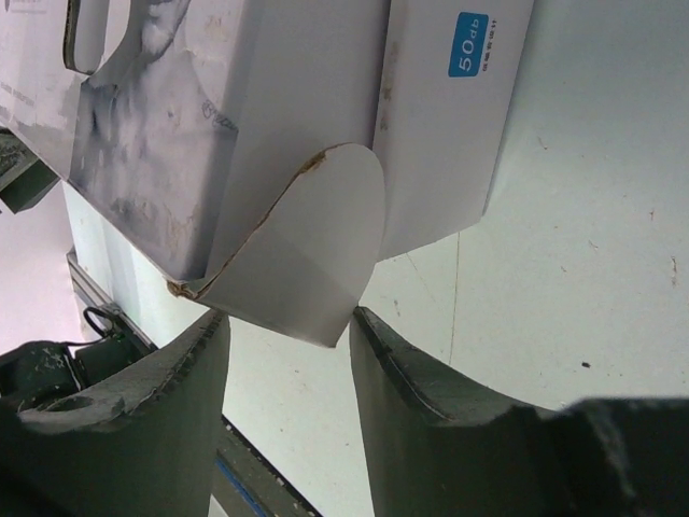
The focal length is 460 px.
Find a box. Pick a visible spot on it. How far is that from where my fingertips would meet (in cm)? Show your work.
Where the fingertips would meet: at (289, 314), depth ~ 14.9 cm
Box: at (206, 139), depth ~ 9.4 cm
Forward = object depth - fingertip depth = 9.4 - 14.9 = -5.5 cm
Right of the fingertips ~ -1.7 cm
Down from the fingertips ~ -4.2 cm
Total distance = sqrt(forward**2 + right**2 + down**2) = sqrt((-5.5)**2 + (-1.7)**2 + (-4.2)**2) = 7.1 cm
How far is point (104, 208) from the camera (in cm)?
13.3
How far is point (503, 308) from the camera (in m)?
0.170
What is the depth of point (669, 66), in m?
0.116
